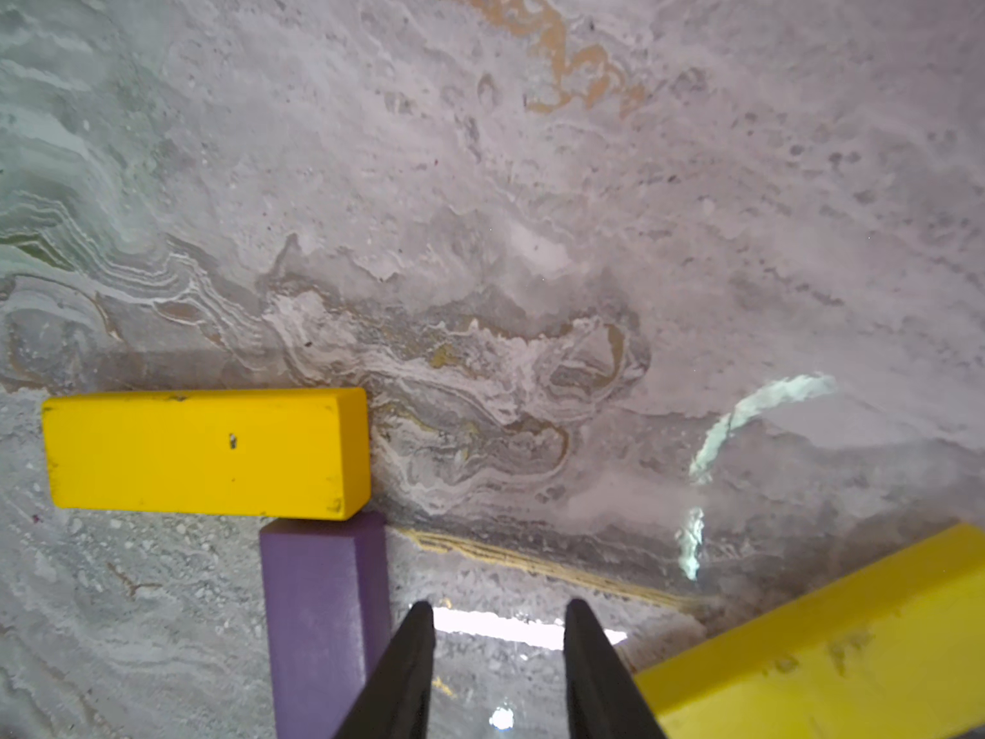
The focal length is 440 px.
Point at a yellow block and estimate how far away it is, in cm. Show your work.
Position in the image: (242, 453)
Opposite edges: (205, 392), (207, 513)
Size in the image = √((207 − 205)² + (513 − 392)²) = 121 px
Real size ≈ 3.0 cm
Depth = focal length × real size / size in the image = 440 × 3.0 / 121 = 10.9 cm
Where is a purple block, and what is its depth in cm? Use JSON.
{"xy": [323, 560], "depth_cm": 11.0}
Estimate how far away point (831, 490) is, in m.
0.10
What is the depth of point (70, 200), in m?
0.13
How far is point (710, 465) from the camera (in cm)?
10.7
